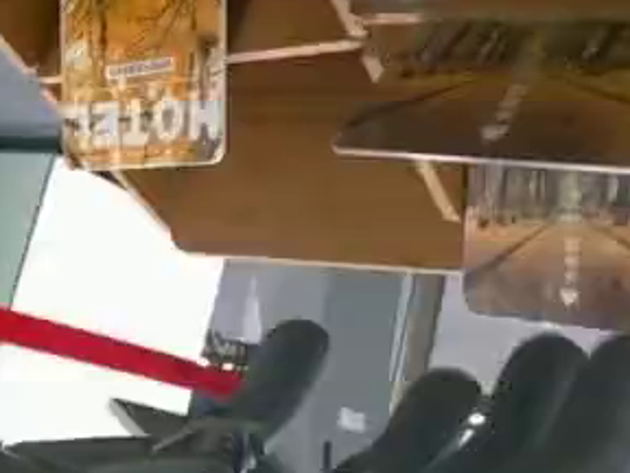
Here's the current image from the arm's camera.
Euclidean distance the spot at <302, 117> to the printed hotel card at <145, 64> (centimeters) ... 5
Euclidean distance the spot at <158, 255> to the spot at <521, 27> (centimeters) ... 341
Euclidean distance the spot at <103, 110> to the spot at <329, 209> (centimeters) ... 6
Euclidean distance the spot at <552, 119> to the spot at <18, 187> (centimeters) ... 326
